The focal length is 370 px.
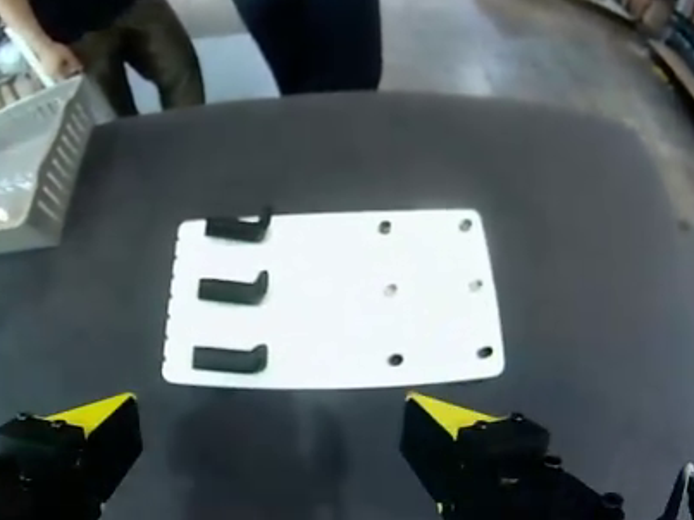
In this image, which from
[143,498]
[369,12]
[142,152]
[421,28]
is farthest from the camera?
[421,28]

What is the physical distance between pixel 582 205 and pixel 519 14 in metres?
2.185

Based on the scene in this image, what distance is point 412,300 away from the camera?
0.309 meters

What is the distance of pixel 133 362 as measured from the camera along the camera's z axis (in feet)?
0.925

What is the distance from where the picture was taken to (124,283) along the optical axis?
312 millimetres

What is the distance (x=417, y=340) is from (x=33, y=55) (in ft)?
3.248

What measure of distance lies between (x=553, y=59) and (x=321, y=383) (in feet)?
6.888

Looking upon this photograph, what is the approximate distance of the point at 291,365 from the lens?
28.6 centimetres

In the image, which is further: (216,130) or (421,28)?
(421,28)

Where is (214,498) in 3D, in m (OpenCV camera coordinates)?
(-0.102, 0.199, 0.241)

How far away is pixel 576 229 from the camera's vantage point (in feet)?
1.152

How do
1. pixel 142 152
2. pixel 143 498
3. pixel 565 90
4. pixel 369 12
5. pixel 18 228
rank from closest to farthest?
1. pixel 143 498
2. pixel 18 228
3. pixel 142 152
4. pixel 369 12
5. pixel 565 90

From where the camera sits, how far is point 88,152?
15.05 inches

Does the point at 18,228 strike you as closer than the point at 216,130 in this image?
Yes

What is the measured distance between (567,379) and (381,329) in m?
0.193

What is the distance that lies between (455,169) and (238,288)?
0.254 m

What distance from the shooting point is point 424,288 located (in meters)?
0.313

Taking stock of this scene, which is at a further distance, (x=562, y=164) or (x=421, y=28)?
(x=421, y=28)

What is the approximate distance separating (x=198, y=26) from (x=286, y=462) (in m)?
2.122

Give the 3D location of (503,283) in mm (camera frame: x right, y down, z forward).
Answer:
(150, 20, 324)

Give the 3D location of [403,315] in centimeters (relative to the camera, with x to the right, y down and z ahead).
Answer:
(4.8, 4.6, 30.4)

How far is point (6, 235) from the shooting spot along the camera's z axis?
26.9cm

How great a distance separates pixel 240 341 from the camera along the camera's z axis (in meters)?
0.292
